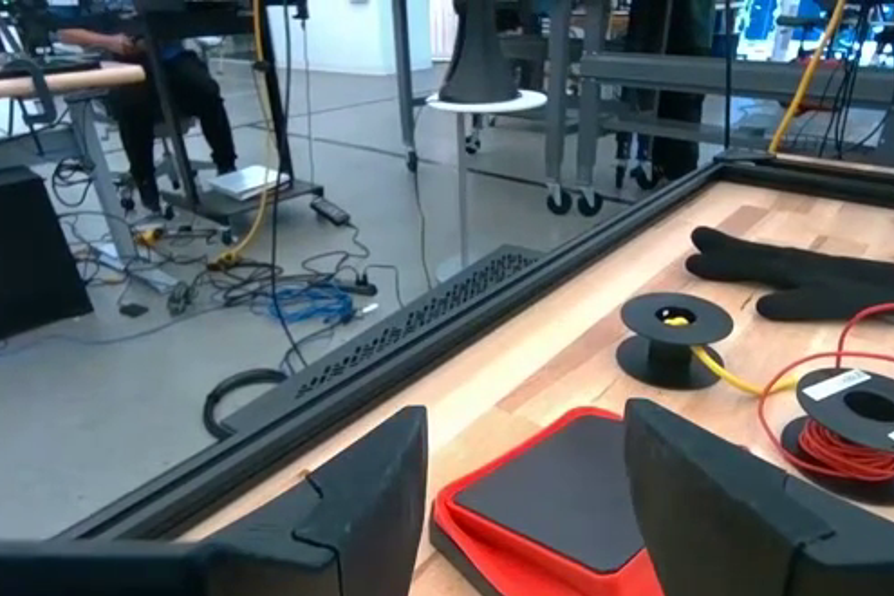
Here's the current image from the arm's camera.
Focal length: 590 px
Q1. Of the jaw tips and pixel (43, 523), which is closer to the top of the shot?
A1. the jaw tips

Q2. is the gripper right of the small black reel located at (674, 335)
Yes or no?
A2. no

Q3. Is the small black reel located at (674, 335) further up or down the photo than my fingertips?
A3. up

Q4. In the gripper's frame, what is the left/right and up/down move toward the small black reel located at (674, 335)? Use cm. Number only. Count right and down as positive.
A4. 11.1, 6.6

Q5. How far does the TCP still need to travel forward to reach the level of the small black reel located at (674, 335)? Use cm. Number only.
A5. 23.1

